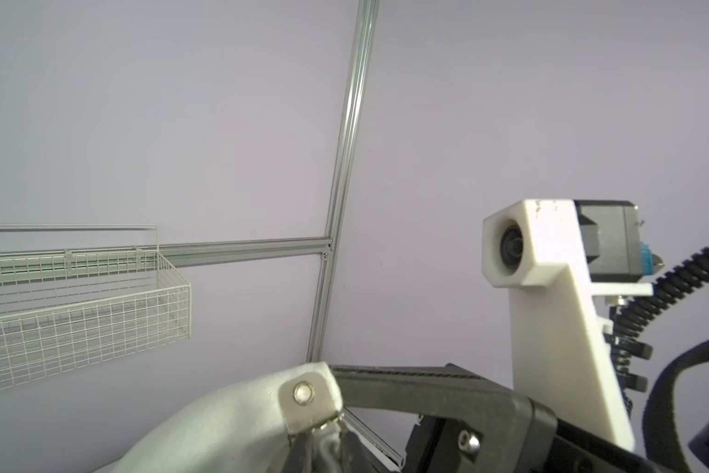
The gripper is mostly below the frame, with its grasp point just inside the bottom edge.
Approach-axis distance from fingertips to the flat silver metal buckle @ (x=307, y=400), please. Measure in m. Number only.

0.015

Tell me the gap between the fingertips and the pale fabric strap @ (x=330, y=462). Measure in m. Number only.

0.004

